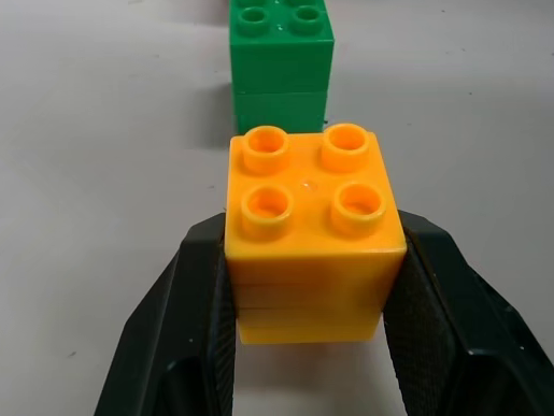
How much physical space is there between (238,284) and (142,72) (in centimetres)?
12.3

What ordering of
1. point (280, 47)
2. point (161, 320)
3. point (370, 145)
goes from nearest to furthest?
point (161, 320) < point (370, 145) < point (280, 47)

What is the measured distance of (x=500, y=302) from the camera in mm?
65

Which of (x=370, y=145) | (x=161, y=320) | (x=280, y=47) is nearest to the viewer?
(x=161, y=320)

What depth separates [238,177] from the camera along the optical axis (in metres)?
0.09

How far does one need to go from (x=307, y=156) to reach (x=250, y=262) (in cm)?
2.7

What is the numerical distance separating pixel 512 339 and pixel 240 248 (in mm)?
44

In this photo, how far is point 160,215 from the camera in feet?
0.41

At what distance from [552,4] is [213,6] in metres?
0.17

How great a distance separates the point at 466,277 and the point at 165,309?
4.7cm

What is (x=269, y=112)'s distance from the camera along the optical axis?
5.59 inches

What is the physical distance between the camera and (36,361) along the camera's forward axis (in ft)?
0.32

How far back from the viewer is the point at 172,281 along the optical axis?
6.8 cm

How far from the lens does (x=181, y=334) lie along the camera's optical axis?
0.06m

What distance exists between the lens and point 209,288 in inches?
2.60

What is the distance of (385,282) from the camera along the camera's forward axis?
0.08 meters

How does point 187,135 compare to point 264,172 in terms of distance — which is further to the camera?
point 187,135

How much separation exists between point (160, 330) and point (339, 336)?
4.8 centimetres

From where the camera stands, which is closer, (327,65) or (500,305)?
(500,305)

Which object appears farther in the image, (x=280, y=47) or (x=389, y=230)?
(x=280, y=47)

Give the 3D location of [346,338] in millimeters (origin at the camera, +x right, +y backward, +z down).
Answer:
(16, -96, 29)

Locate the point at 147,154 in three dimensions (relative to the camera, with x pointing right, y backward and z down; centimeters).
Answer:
(-4.4, -14.2, -1.8)

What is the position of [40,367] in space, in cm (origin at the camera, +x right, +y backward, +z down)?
(-5.5, -9.7, 3.7)
